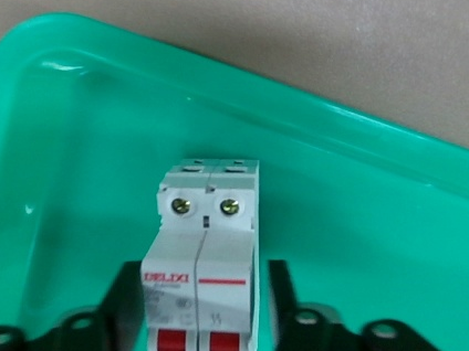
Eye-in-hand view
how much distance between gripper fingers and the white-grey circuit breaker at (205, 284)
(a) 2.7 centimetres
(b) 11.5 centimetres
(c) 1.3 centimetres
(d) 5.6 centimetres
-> a
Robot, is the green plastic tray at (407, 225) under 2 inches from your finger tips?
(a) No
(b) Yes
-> a
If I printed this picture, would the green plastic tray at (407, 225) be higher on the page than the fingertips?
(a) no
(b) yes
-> b
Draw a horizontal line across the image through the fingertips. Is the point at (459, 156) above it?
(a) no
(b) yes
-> b
